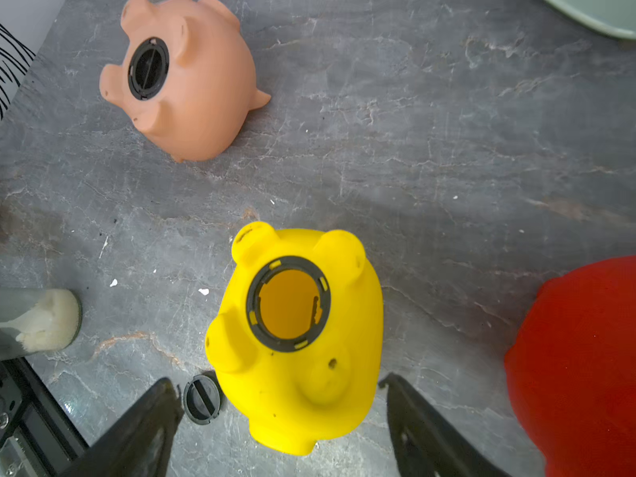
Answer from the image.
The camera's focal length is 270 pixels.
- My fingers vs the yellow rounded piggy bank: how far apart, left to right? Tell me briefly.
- Approximately 0.6 cm to the right.
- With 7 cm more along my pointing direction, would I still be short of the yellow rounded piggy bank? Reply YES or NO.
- NO.
